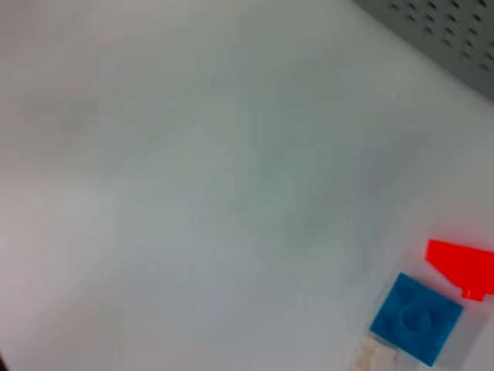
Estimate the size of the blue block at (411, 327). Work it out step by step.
Physical size ≈ 3.1 cm
Edge pixels: (400, 348), (432, 290)
Size in the image = √((432 - 400)² + (348 - 290)²) = 66 px
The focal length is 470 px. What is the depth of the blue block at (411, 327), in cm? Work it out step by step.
Distance from the camera = focal length × physical size / size in the image = 470 × 3.1 / 66 = 22.1 cm
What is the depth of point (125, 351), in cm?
26.7
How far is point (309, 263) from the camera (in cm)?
24.7
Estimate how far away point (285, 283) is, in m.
0.248
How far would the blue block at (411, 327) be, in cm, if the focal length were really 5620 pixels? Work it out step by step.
Distance from the camera = focal length × physical size / size in the image = 5620 × 3.1 / 66 = 264.0 cm
